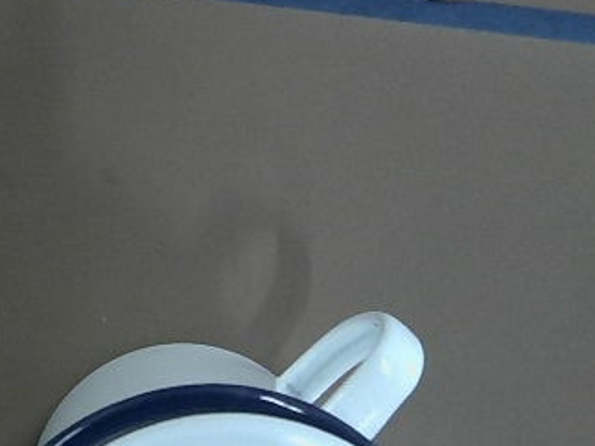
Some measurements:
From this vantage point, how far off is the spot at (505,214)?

about 11.7 in

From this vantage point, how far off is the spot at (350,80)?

about 11.3 in

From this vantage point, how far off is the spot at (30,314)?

about 10.7 in

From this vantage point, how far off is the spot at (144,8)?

about 10.8 in

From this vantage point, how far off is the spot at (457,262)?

about 11.7 in

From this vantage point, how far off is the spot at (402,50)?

about 11.4 in

